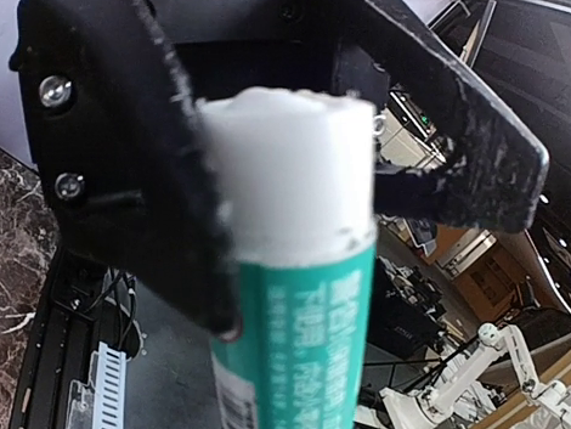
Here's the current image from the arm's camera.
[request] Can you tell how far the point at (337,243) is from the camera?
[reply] 1.7 inches.
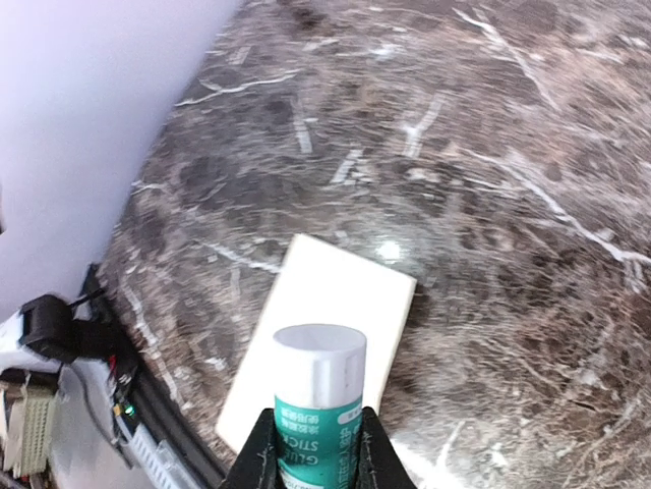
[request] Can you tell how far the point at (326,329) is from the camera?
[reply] 3.4 inches.
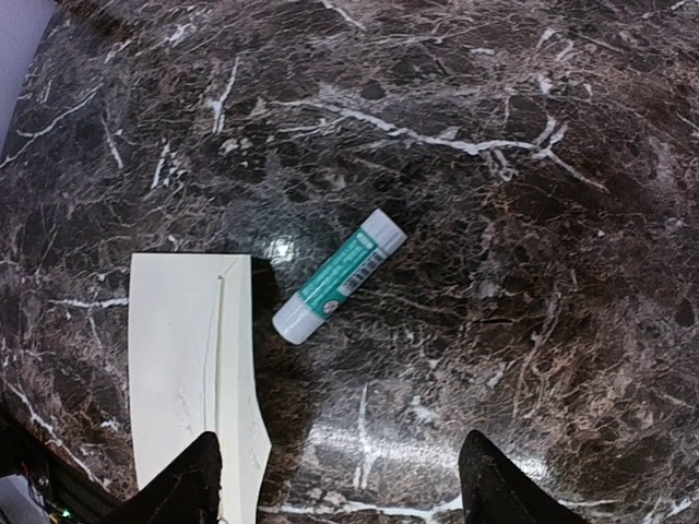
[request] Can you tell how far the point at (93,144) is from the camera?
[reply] 12.5 inches.
